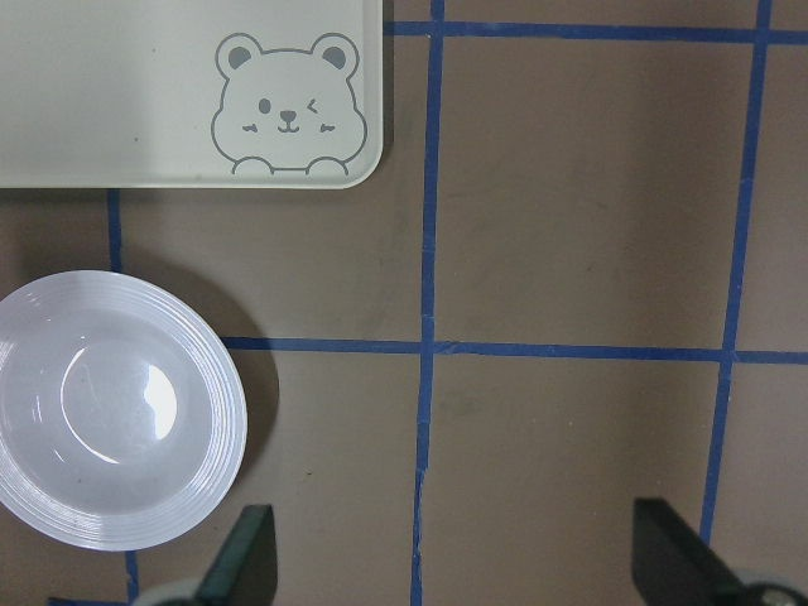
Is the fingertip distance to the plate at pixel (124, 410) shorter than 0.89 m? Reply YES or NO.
YES.

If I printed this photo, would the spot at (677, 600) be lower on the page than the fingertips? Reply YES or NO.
YES.

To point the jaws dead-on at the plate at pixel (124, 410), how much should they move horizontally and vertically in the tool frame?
0.243 m to the left, 0.059 m down.

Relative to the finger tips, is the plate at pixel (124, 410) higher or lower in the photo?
Higher.

